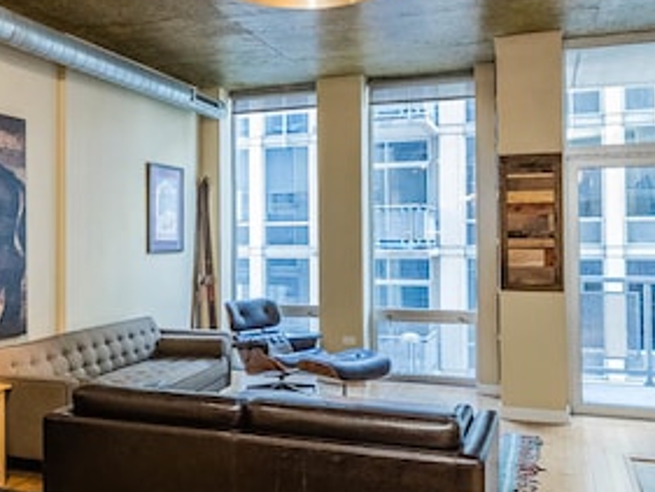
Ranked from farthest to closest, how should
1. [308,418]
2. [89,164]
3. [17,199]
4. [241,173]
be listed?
1. [241,173]
2. [89,164]
3. [17,199]
4. [308,418]

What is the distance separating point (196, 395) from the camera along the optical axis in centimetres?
336

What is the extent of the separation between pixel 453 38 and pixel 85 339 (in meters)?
3.86

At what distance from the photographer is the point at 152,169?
23.5ft

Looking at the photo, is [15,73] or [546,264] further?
[546,264]

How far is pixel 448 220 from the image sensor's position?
25.7 feet

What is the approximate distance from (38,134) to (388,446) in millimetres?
3842

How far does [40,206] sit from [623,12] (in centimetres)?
457

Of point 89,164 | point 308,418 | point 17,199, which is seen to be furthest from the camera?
point 89,164

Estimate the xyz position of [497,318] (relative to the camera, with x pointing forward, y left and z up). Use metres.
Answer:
(7.55, -1.56, -0.70)

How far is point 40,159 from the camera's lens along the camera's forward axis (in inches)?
219

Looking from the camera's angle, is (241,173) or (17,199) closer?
(17,199)

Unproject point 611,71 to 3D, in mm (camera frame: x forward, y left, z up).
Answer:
(6885, -2298, 1440)

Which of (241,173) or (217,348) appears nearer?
(217,348)

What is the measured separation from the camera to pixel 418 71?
7.64 m

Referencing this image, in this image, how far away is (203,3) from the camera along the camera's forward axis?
5.29 meters

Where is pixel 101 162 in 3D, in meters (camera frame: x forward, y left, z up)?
(6.34, 1.97, 0.73)

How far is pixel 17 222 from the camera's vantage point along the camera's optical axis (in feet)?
17.0

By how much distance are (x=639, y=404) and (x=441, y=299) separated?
6.45ft

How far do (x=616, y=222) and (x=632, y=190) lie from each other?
294 millimetres

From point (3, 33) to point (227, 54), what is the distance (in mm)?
2442

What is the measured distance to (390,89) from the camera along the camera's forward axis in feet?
26.0

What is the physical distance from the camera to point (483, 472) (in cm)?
303
